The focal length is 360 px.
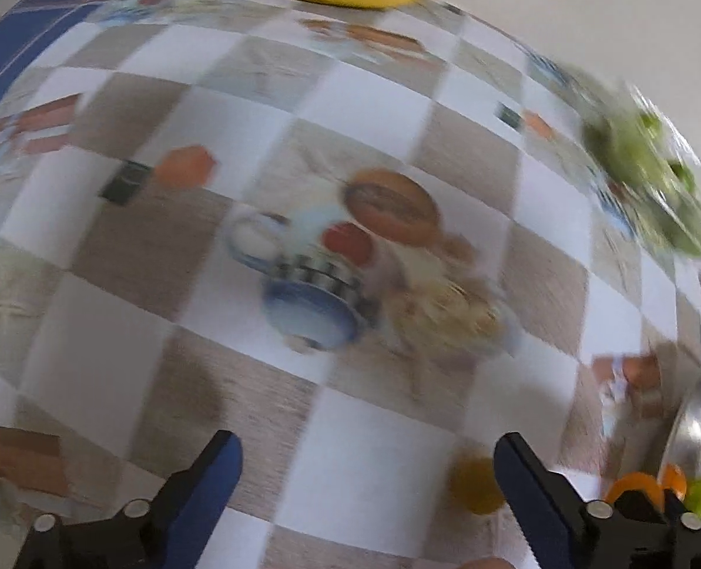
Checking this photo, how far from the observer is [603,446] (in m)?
0.164

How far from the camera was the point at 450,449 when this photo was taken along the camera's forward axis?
146 millimetres

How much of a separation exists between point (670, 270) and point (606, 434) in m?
0.189

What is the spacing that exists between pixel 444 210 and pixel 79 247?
0.185 m

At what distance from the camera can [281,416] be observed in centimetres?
13.6

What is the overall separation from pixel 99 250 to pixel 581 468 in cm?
27.9

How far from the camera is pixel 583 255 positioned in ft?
0.659

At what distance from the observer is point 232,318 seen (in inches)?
5.67

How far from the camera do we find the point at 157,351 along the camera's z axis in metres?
0.132

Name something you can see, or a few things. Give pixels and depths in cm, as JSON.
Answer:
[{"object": "checkered tablecloth", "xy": [84, 332], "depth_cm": 12.7}, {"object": "small yellowish-brown fruit", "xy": [475, 488], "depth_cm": 12.9}]

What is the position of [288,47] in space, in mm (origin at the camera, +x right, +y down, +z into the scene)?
(-42, -160, 202)

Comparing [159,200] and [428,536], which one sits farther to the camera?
[159,200]

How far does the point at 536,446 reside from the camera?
0.155 m

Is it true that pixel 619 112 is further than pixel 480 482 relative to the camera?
Yes

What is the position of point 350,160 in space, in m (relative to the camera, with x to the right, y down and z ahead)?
(0.000, -0.065, 0.181)

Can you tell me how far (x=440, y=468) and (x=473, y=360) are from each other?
54mm

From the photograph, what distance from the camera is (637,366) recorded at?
189 millimetres
